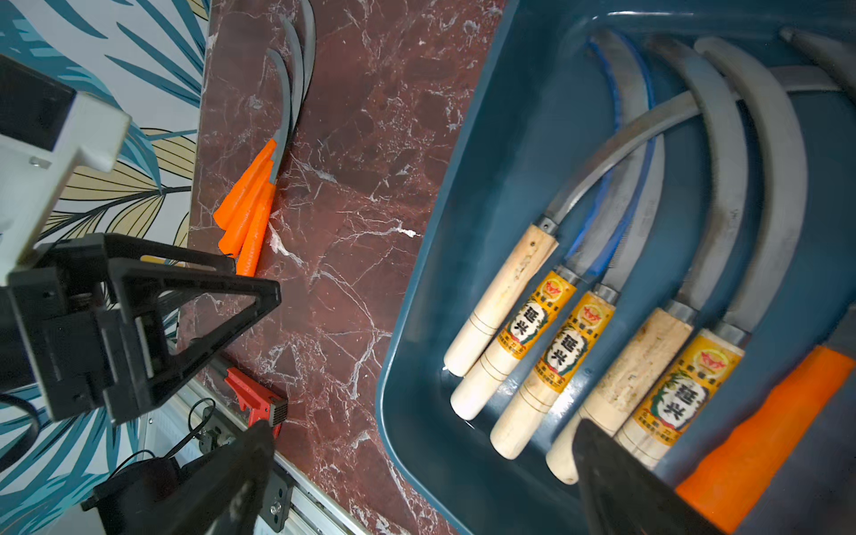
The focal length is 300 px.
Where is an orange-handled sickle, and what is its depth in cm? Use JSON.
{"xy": [224, 214], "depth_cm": 41.2}
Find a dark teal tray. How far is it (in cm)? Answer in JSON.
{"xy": [539, 117], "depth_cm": 22.8}
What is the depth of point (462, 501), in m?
0.210
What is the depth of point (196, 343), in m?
0.161
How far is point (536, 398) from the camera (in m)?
0.212
